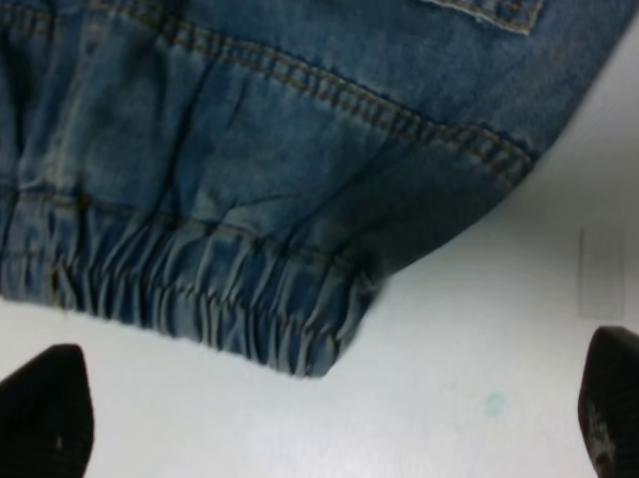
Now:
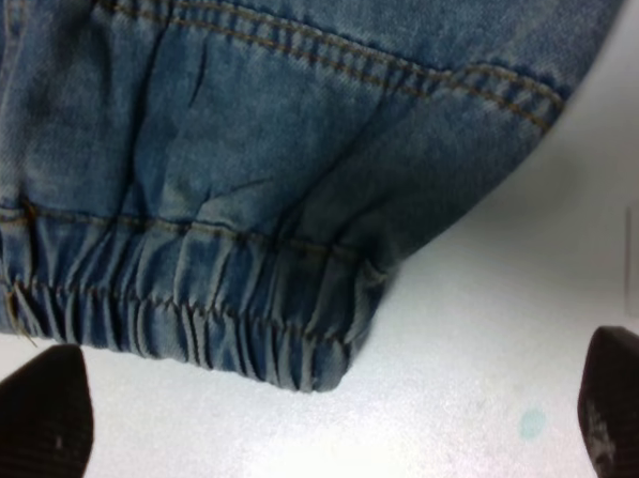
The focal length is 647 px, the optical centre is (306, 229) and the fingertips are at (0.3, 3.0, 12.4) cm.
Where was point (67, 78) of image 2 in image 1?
[129, 93]
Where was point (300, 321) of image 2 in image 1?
[301, 316]
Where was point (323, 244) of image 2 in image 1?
[327, 254]
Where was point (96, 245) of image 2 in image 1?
[134, 235]
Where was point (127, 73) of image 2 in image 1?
[178, 94]
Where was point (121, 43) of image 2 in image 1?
[176, 69]
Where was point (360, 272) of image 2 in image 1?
[355, 280]
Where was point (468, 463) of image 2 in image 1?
[439, 437]
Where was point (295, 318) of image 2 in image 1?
[297, 313]
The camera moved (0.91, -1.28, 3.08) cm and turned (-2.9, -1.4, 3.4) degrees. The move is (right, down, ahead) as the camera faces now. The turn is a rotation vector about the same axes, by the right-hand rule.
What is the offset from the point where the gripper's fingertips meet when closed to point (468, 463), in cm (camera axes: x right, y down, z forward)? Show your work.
In image 1: (439, 437)
Lens distortion: small
With the camera's turn undone = (439, 437) rotated by (2.9, 1.4, -3.4) degrees = (465, 394)
Disparity in y = 394 − 463 = -69 px
Pixels from centre = 394 − 229 = 165 px
Depth = (focal length × move down − pixels from centre × move ahead) ÷ disparity = (647 × (-1.28) − 165 × 3.08) ÷ (-69) = (-828.16 − 508.2) ÷ (-69) = -1336.36 ÷ (-69) = 19.4 cm
Right of the camera = (x − centre x) × depth ÷ focal length = (468 − 306) × 19.4 ÷ 647 = 4.9 cm
Down from the camera = (y − centre y) × depth ÷ focal length = (463 − 229) × 19.4 ÷ 647 = 7.0 cm
From the fingertips = (right, down, depth) − fingertips = (4.9, 7.0, 19.4) − (0.3, 3.0, 12.4) = (4.6, 4.0, 7.0) cm
If I closed now, would that point be between the fingertips? no
